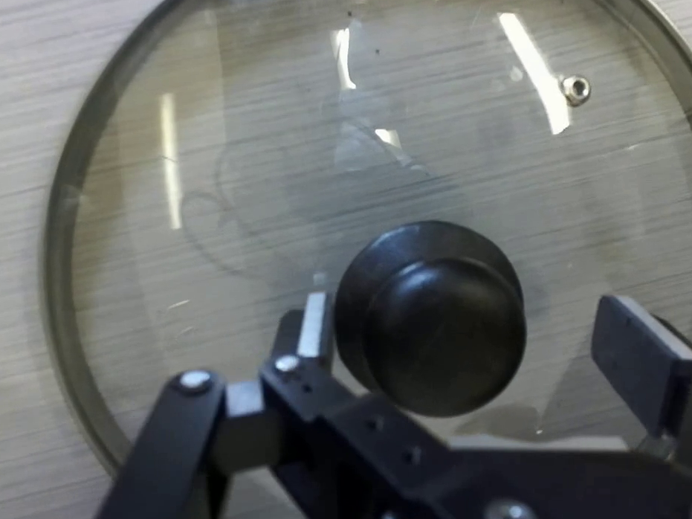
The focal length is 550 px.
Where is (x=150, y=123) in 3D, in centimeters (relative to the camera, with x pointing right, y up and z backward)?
(-6.6, 4.6, -18.7)

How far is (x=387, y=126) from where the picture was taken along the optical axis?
0.628ft

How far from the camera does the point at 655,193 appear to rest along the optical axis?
202 millimetres

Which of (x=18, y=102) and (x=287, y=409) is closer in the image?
(x=287, y=409)

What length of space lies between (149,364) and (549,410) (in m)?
0.157

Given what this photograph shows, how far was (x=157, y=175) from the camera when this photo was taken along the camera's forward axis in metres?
0.191

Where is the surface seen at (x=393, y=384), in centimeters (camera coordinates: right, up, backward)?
(1.3, -3.5, -15.4)

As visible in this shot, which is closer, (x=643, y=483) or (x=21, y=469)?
(x=643, y=483)

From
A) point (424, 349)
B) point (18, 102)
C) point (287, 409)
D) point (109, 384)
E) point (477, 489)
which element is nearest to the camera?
point (477, 489)

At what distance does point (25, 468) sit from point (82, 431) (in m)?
0.033

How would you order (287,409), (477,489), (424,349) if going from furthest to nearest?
(424,349), (287,409), (477,489)

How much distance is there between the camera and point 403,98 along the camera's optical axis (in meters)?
0.190

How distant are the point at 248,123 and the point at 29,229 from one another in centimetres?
8.4

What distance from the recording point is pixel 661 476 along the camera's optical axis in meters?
0.081

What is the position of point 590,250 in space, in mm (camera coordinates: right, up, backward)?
(93, 4, -205)

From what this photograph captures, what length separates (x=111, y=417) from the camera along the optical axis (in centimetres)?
20.9

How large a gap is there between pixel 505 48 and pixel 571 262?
83 millimetres

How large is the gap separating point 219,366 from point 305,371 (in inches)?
4.04

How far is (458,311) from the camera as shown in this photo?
149 millimetres

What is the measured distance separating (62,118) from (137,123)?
2.4cm

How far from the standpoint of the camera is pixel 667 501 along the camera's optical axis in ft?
0.250

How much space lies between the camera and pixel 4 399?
0.204m

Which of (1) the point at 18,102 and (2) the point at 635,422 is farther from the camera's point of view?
(2) the point at 635,422
